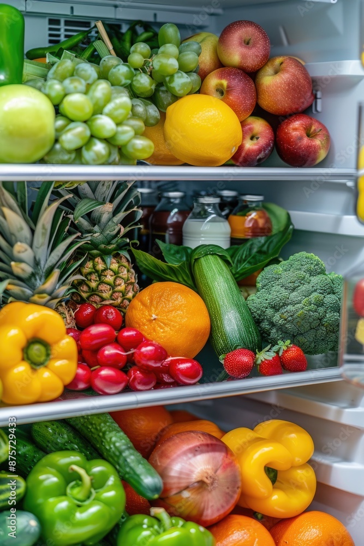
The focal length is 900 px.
<question>More than 310 millimetres wide: is that true of the bunch of green grapes at pixel x=97, y=114? Write 1 for yes and 0 for no.</question>
<answer>0</answer>
<question>How far should the jaws open to grab the zucchini at pixel x=225, y=307 in millimeters?</question>
<answer>46 millimetres</answer>
<question>What distance separates the bunch of green grapes at pixel x=97, y=114 from the camera in millimeters?</question>
<answer>936 millimetres</answer>
